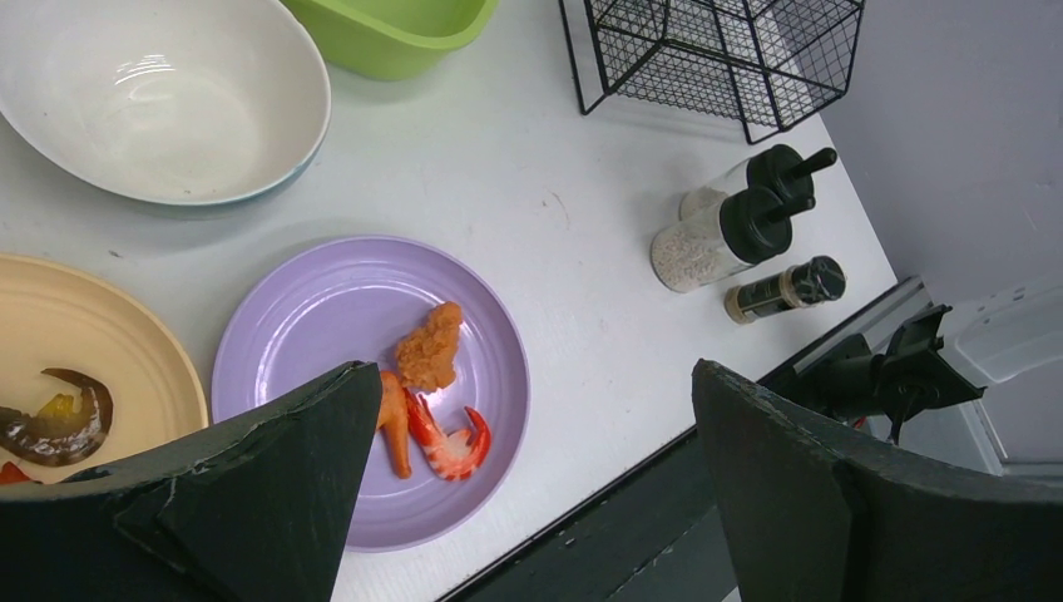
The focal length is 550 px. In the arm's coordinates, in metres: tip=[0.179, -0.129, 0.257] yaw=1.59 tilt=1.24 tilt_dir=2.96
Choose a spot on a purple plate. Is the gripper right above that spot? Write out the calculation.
Purple plate: at (330, 312)
Going straight down, the gripper lands at: (353, 436)
Offset right in the image ≈ -0.025 m
Offset up in the image ≈ 0.076 m
Image right, in the arm's axes = (cos(yaw), sin(yaw)) = (cos(1.59), sin(1.59)) = (-0.019, 1.000)
Image up, in the arm's axes = (-sin(yaw), cos(yaw)) = (-1.000, -0.019)
Move = offset right × image right + offset up × image up = -0.025 × (-0.019, 1.000) + 0.076 × (-1.000, -0.019) = (-0.076, -0.026) m
New position = tip + move = (0.179, -0.129) + (-0.076, -0.026) = (0.103, -0.155) m
Distance to move = √((-0.076)² + (-0.026)²) = 0.080 m
Lined up (within 0.02 m)? 0.080 ≥ 0.02, so no
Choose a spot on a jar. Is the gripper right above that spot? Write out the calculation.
Jar: at (736, 232)
Going straight down, the gripper lands at: (353, 436)
Offset right in the image ≈ 0.259 m
Offset up in the image ≈ 0.161 m
Image right, in the arm's axes = (cos(yaw), sin(yaw)) = (cos(1.59), sin(1.59)) = (-0.019, 1.000)
Image up, in the arm's axes = (-sin(yaw), cos(yaw)) = (-1.000, -0.019)
Move = offset right × image right + offset up × image up = 0.259 × (-0.019, 1.000) + 0.161 × (-1.000, -0.019) = (-0.166, 0.256) m
New position = tip + move = (0.179, -0.129) + (-0.166, 0.256) = (0.013, 0.127) m
Distance to move = √((-0.166)² + 0.256²) = 0.305 m
Lined up (within 0.02 m)? 0.305 ≥ 0.02, so no
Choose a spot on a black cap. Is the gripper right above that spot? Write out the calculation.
Black cap: at (780, 169)
Going straight down, the gripper lands at: (353, 436)
Offset right in the image ≈ 0.300 m
Offset up in the image ≈ 0.221 m
Image right, in the arm's axes = (cos(yaw), sin(yaw)) = (cos(1.59), sin(1.59)) = (-0.019, 1.000)
Image up, in the arm's axes = (-sin(yaw), cos(yaw)) = (-1.000, -0.019)
Move = offset right × image right + offset up × image up = 0.300 × (-0.019, 1.000) + 0.221 × (-1.000, -0.019) = (-0.227, 0.296) m
New position = tip + move = (0.179, -0.129) + (-0.227, 0.296) = (-0.048, 0.167) m
Distance to move = √((-0.227)² + 0.296²) = 0.373 m
Lined up (within 0.02 m)? 0.373 ≥ 0.02, so no
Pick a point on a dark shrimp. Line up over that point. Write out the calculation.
Dark shrimp: at (53, 442)
Going straight down, the gripper lands at: (353, 436)
Offset right in the image ≈ -0.147 m
Offset up in the image ≈ -0.010 m
Image right, in the arm's axes = (cos(yaw), sin(yaw)) = (cos(1.59), sin(1.59)) = (-0.019, 1.000)
Image up, in the arm's axes = (-sin(yaw), cos(yaw)) = (-1.000, -0.019)
Move = offset right × image right + offset up × image up = -0.147 × (-0.019, 1.000) + (-0.010) × (-1.000, -0.019) = (0.013, -0.147) m
New position = tip + move = (0.179, -0.129) + (0.013, -0.147) = (0.192, -0.276) m
Distance to move = √(0.013² + (-0.147)²) = 0.148 m
Lined up already (within 0.02 m)? 0.148 ≥ 0.02, so no
